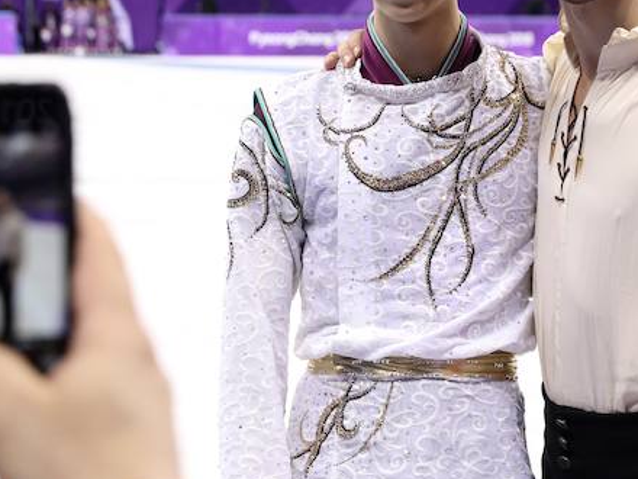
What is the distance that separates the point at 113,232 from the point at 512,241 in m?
1.18

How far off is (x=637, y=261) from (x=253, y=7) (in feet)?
65.5

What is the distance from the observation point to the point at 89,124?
10.3 m

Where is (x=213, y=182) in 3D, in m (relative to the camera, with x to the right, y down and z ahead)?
(-0.63, -0.34, 7.52)

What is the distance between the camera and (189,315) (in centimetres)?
467

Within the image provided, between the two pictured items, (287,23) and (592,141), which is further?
(287,23)

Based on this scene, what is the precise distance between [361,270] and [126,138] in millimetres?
7889

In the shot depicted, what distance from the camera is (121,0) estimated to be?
20874 millimetres

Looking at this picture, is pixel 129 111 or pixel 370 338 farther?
pixel 129 111

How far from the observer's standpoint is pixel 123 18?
2091 cm

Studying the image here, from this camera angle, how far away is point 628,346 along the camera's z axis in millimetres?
1643

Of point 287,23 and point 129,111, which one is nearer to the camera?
point 129,111

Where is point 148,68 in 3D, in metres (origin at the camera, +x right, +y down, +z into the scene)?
(-2.35, -2.35, 17.29)

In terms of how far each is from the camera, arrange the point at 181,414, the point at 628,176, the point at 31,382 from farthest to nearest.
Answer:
the point at 181,414
the point at 628,176
the point at 31,382

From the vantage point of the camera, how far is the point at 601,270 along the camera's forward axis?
1.64 meters

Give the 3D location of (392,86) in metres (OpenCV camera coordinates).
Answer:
(0.10, -0.21, 1.72)

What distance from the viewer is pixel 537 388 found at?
153 inches

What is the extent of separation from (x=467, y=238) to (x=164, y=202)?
17.3 feet

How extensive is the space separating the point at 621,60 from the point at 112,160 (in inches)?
270

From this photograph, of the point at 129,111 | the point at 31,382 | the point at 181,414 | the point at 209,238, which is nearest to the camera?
the point at 31,382

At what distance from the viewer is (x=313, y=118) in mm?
1722

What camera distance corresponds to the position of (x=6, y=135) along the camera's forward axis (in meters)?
0.54

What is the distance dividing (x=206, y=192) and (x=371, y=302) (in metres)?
5.57
